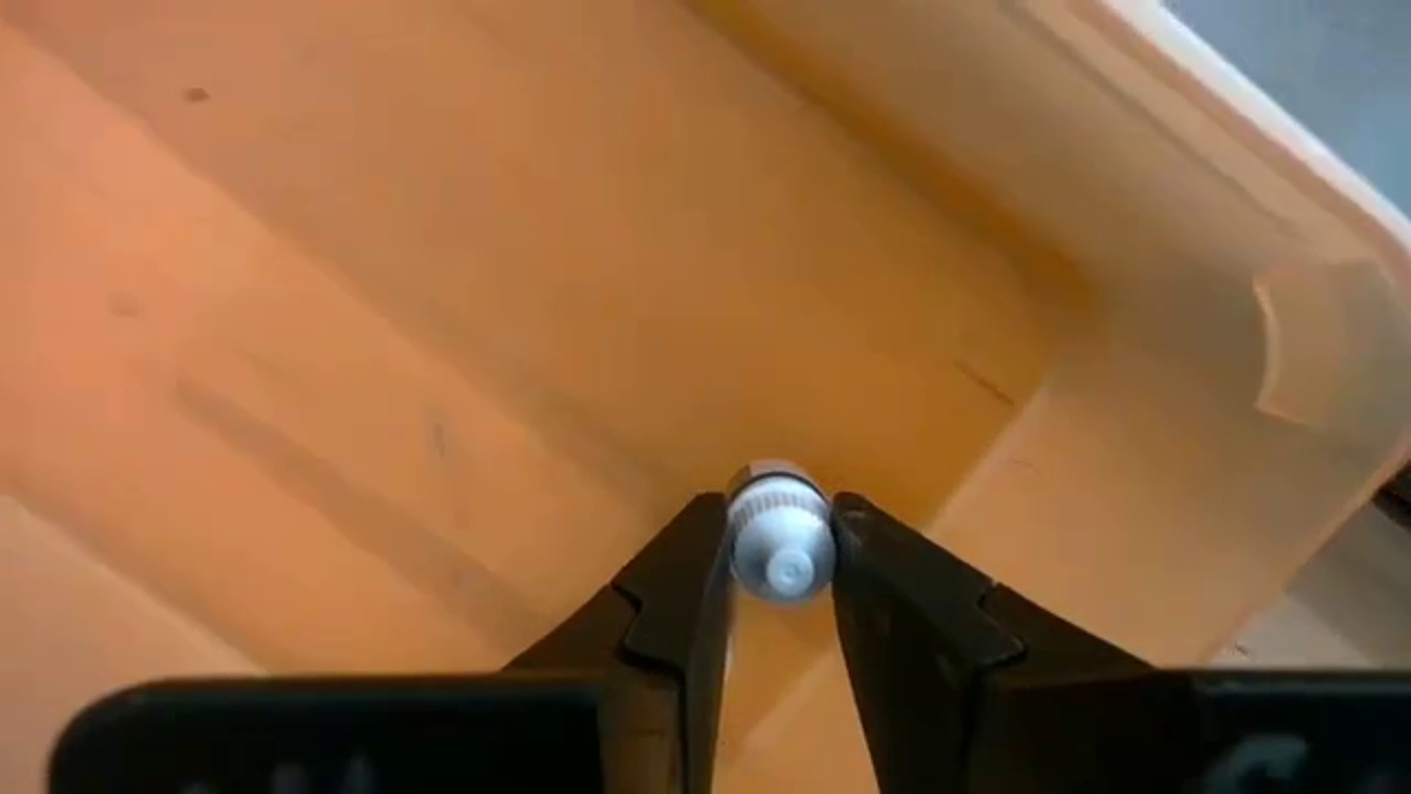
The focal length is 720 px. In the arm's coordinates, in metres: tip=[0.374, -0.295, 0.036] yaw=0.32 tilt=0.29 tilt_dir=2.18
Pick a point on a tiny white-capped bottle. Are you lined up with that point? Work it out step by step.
Tiny white-capped bottle: pixel (777, 532)
Spot straight below the gripper: (782, 520)
Offset right in the image ≈ -0.001 m
Offset up in the image ≈ 0.001 m
Image right, in the arm's axes = (cos(yaw), sin(yaw)) = (cos(0.32), sin(0.32)) = (0.949, 0.315)
Image up, in the arm's axes = (-sin(yaw), cos(yaw)) = (-0.315, 0.949)
Move = offset right × image right + offset up × image up = -0.001 × (0.949, 0.315) + 0.001 × (-0.315, 0.949) = (-0.001, 0.001) m
Target = tip + move = (0.374, -0.295) + (-0.001, 0.001) = (0.373, -0.294) m
Length of the move = √((-0.001)² + 0.001²) = 0.001 m
Lined up (within 0.02 m)? 0.001 < 0.02, so yes
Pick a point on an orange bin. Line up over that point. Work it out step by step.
Orange bin: pixel (442, 331)
Spot straight below the gripper: (782, 520)
Offset right in the image ≈ -0.069 m
Offset up in the image ≈ 0.029 m
Image right, in the arm's axes = (cos(yaw), sin(yaw)) = (cos(0.32), sin(0.32)) = (0.949, 0.315)
Image up, in the arm's axes = (-sin(yaw), cos(yaw)) = (-0.315, 0.949)
Move = offset right × image right + offset up × image up = -0.069 × (0.949, 0.315) + 0.029 × (-0.315, 0.949) = (-0.075, 0.006) m
Target = tip + move = (0.374, -0.295) + (-0.075, 0.006) = (0.299, -0.289) m
Length of the move = √((-0.075)² + 0.006²) = 0.075 m
Lined up already (within 0.02 m)? 0.075 ≥ 0.02, so no
